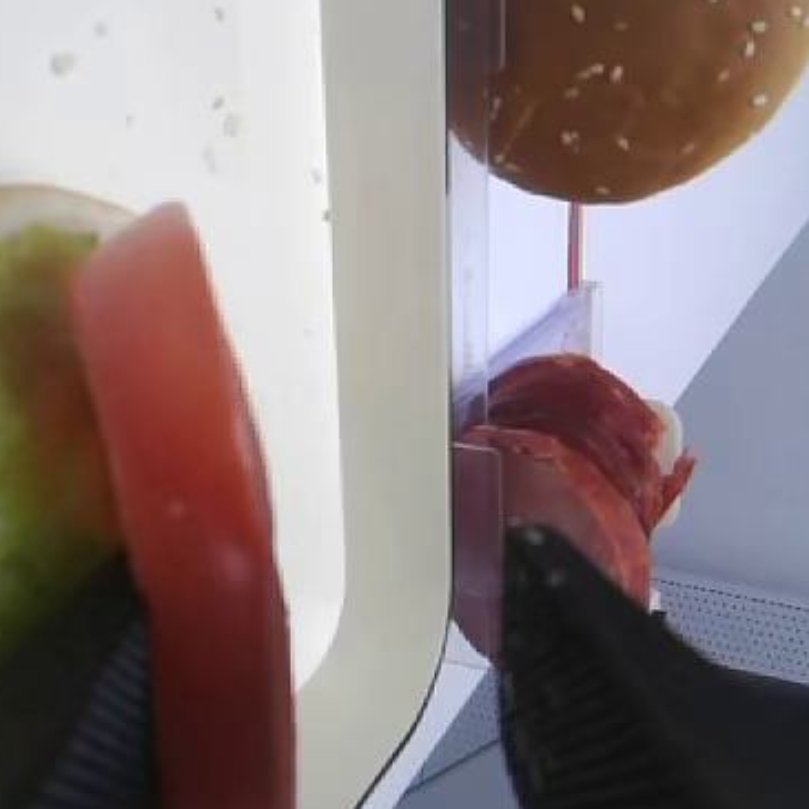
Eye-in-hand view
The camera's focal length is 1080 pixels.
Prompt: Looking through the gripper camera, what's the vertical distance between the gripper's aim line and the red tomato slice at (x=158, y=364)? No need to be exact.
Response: up 31 mm

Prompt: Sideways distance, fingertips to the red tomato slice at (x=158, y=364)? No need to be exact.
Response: left 19 mm

